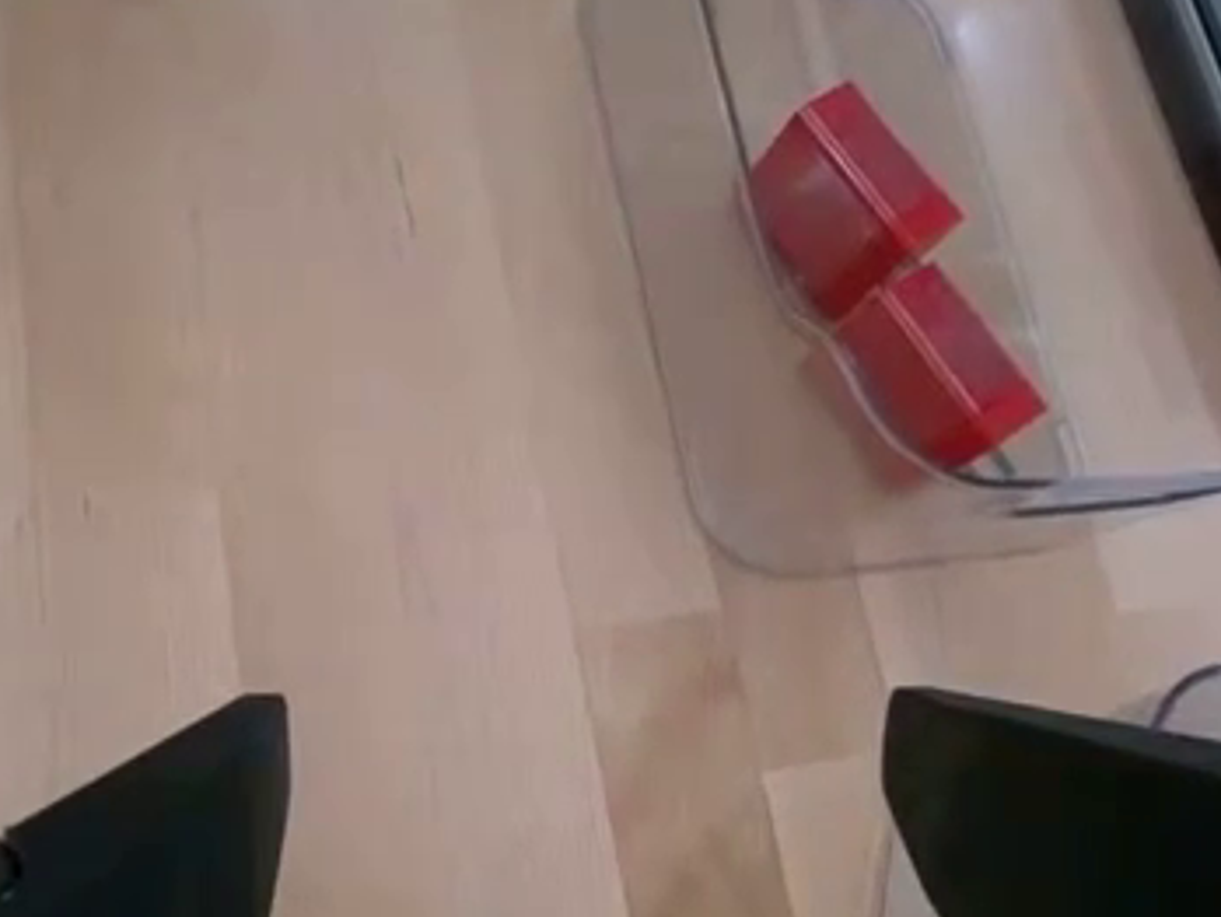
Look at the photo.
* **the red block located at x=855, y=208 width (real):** 5.0 centimeters
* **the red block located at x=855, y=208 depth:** 34.1 centimeters
